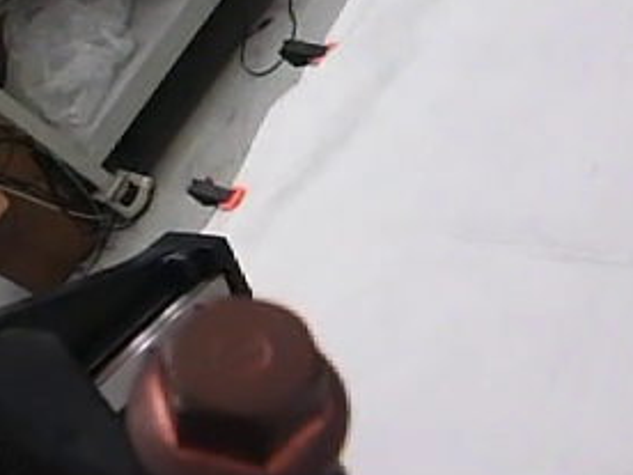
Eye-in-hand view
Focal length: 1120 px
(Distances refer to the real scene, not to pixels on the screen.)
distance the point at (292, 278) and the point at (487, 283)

Somewhere around 15.3 cm.

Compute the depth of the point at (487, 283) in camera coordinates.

That's 57.4 cm.

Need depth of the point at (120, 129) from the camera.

The camera is 259.3 cm from the point at (120, 129).

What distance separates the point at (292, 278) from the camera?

It's about 68.9 cm away.

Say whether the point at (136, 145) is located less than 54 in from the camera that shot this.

Nope.

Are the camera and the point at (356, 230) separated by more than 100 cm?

Nope.

